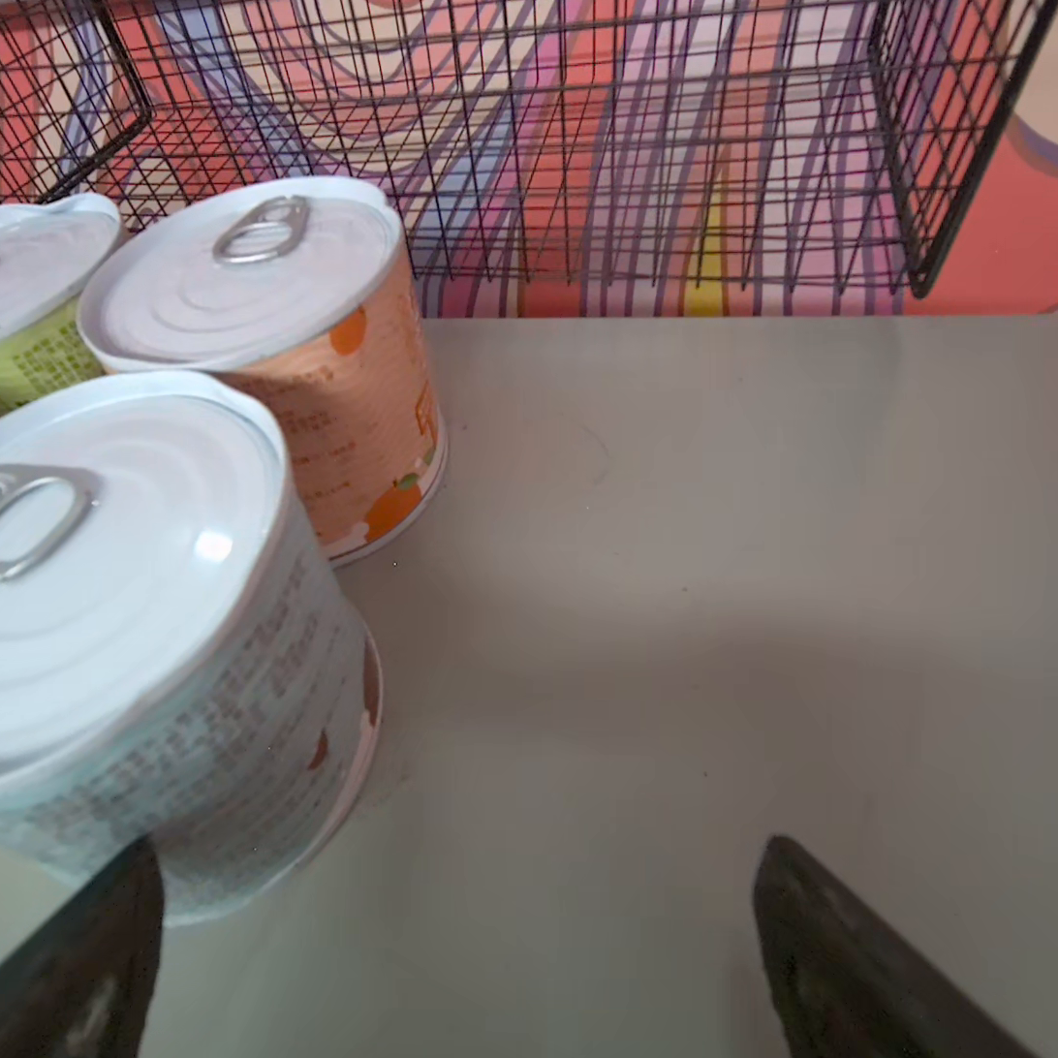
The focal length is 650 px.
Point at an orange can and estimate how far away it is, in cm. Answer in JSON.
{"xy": [263, 290], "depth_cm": 14.2}
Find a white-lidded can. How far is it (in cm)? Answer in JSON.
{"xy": [81, 665], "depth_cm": 8.7}
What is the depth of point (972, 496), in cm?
14.8
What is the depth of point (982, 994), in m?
0.10
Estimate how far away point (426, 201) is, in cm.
40.9
